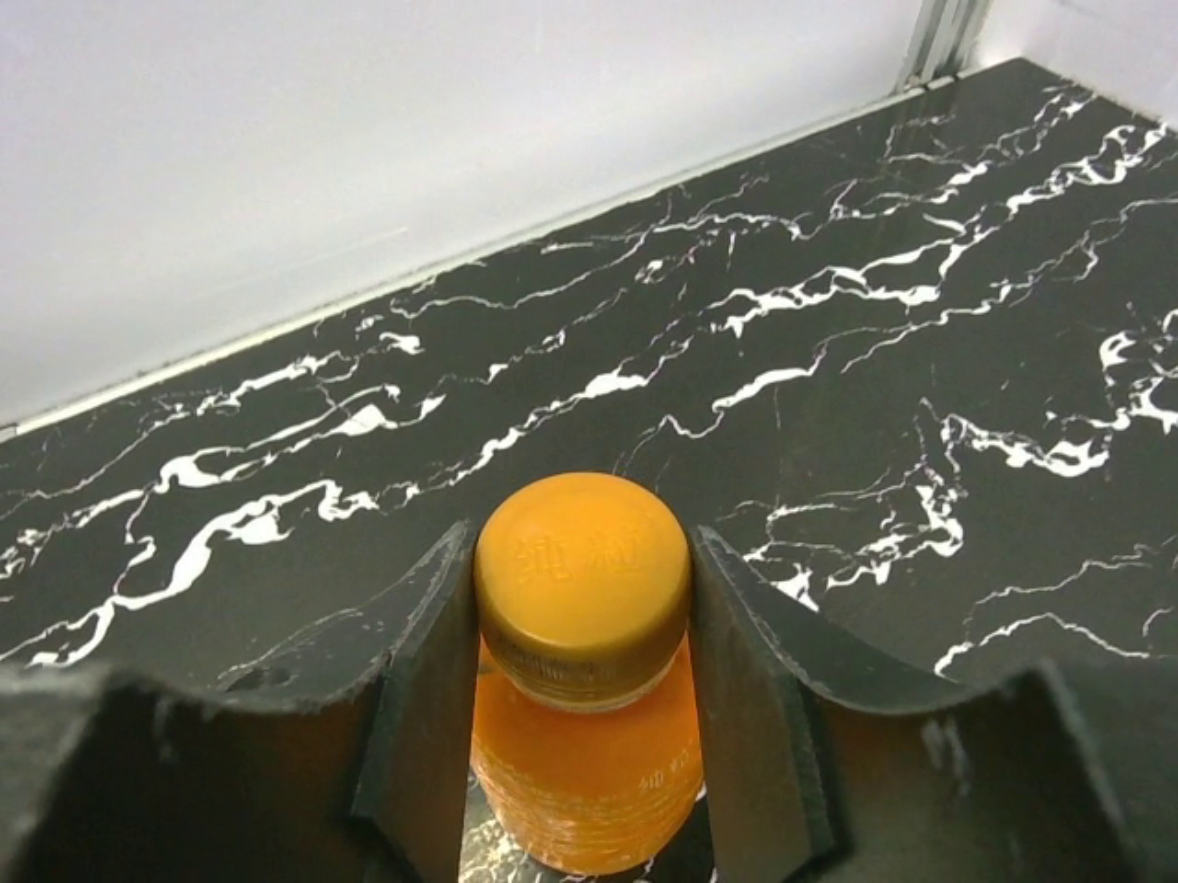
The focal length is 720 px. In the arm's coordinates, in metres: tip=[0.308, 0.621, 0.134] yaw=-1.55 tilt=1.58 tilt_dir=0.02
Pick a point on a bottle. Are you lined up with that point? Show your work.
Bottle: pixel (586, 762)
Going straight down, the gripper lands at: (587, 543)
Offset right in the picture: about -0.001 m
Offset up in the picture: about -0.038 m
Picture right, in the arm's axes = (cos(yaw), sin(yaw)) = (cos(-1.55), sin(-1.55)) = (0.021, -1.000)
Picture up, in the arm's axes = (-sin(yaw), cos(yaw)) = (1.000, 0.021)
Move = offset right * picture right + offset up * picture up = -0.001 * (0.021, -1.000) + (-0.038) * (1.000, 0.021) = (-0.038, 0.000) m
Target = tip + move = (0.308, 0.621) + (-0.038, 0.000) = (0.270, 0.621) m
Length of the move = sqrt((-0.038)^2 + 0.000^2) = 0.038 m
Lined up (within 0.02 m)? 0.038 >= 0.02, so no
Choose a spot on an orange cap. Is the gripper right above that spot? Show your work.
Orange cap: pixel (582, 561)
Going straight down, the gripper lands at: (587, 543)
Offset right in the picture: about 0.000 m
Offset up in the picture: about -0.016 m
Picture right, in the arm's axes = (cos(yaw), sin(yaw)) = (cos(-1.55), sin(-1.55)) = (0.021, -1.000)
Picture up, in the arm's axes = (-sin(yaw), cos(yaw)) = (1.000, 0.021)
Move = offset right * picture right + offset up * picture up = 0.000 * (0.021, -1.000) + (-0.016) * (1.000, 0.021) = (-0.016, 0.000) m
Target = tip + move = (0.308, 0.621) + (-0.016, 0.000) = (0.292, 0.621) m
Length of the move = sqrt((-0.016)^2 + 0.000^2) = 0.016 m
Lined up (within 0.02 m)? 0.016 < 0.02, so yes
